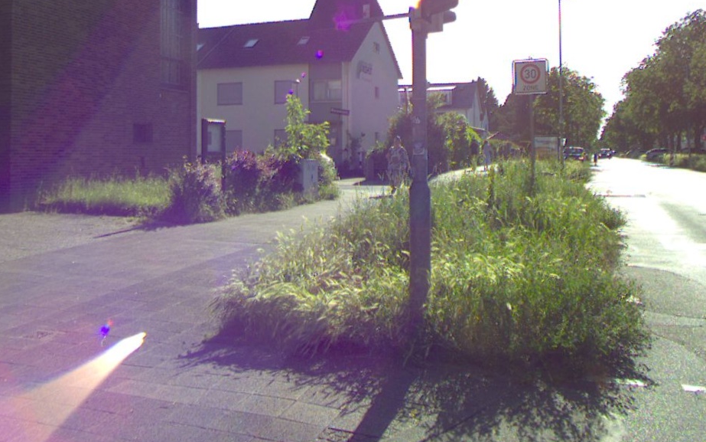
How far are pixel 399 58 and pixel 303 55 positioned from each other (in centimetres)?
1011

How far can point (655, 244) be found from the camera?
12.4 m

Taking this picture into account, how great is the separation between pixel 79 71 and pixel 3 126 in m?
2.61

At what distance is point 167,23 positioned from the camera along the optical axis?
2110 centimetres

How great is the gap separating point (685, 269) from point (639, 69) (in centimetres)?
6936

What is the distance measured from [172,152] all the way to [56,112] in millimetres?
5338

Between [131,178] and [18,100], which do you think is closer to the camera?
[18,100]

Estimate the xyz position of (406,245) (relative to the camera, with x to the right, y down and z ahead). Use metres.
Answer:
(0.57, 0.24, 8.67)

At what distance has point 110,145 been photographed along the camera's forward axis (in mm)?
18161

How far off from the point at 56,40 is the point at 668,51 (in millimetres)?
67300

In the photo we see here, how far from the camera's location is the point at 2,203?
15.0 metres

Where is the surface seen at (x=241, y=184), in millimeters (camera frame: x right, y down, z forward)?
(-2459, -757, 16501)

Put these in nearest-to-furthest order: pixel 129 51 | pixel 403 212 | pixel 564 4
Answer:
pixel 403 212
pixel 129 51
pixel 564 4

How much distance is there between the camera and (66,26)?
1627cm

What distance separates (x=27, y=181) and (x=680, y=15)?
225 ft

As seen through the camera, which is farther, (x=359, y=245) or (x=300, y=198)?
(x=300, y=198)

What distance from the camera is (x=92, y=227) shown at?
41.6 ft

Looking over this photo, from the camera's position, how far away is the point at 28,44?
49.6 feet

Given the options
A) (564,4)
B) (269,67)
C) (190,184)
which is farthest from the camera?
(269,67)

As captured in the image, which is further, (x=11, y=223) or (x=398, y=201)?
(x=11, y=223)

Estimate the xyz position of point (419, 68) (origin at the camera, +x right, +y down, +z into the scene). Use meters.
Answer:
(0.49, -1.10, 5.73)

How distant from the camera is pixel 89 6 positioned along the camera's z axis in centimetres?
1705

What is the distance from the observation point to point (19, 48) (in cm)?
1485
